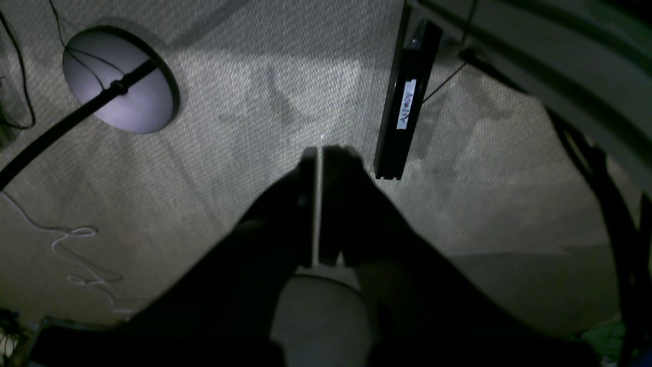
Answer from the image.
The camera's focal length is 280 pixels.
Point (x=567, y=243) from the labelled black bar located at (x=407, y=102), distance in mm? A rough figure will do.
Answer: They're about 686 millimeters apart.
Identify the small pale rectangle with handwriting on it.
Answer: It is a label stuck on a dark bar.
farther from camera: point (x=97, y=26) or point (x=75, y=275)?
Answer: That's point (x=75, y=275).
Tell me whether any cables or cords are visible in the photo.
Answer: Yes, several are visible.
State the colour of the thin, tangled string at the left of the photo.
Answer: The tangled string is white or pale grey.
Range to point (x=190, y=202) in mm? A rough figure will do.
Answer: It's 761 millimeters away.
